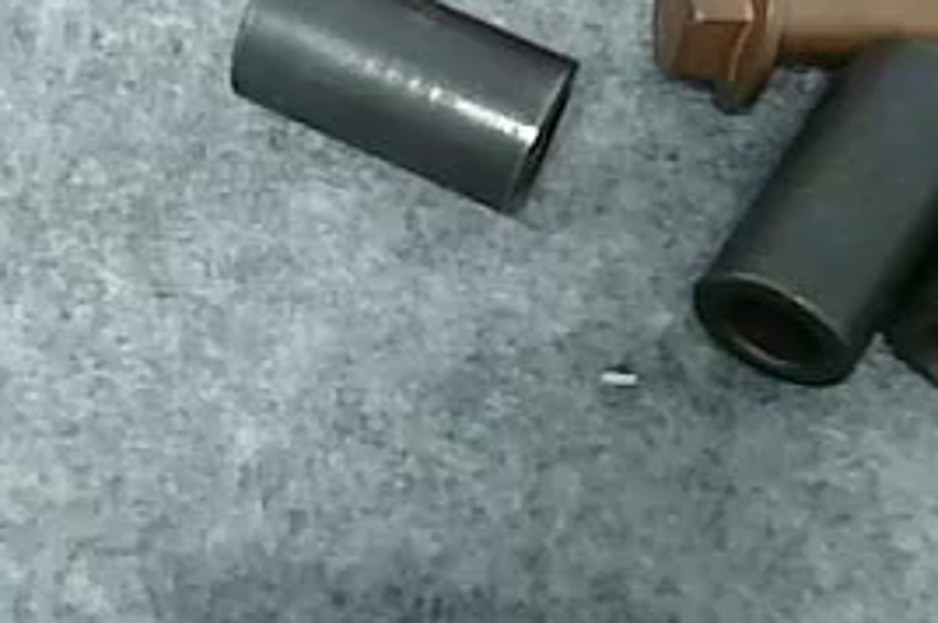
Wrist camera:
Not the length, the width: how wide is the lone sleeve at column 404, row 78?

The real-world width of the lone sleeve at column 404, row 78 is close to 1.7 centimetres.

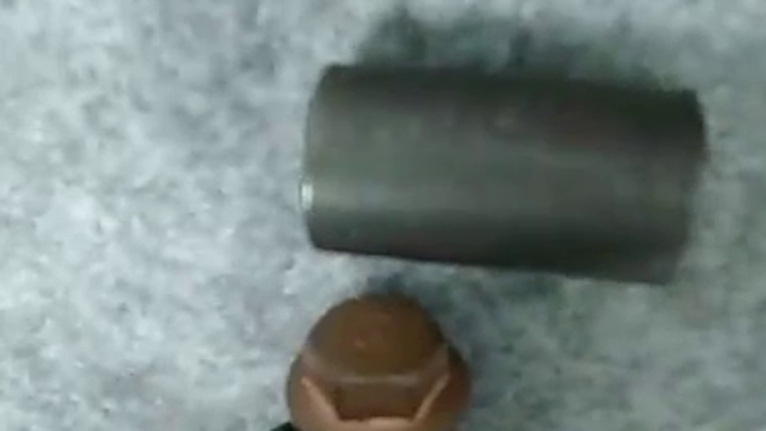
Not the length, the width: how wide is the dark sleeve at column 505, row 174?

The real-world width of the dark sleeve at column 505, row 174 is close to 1.9 centimetres.

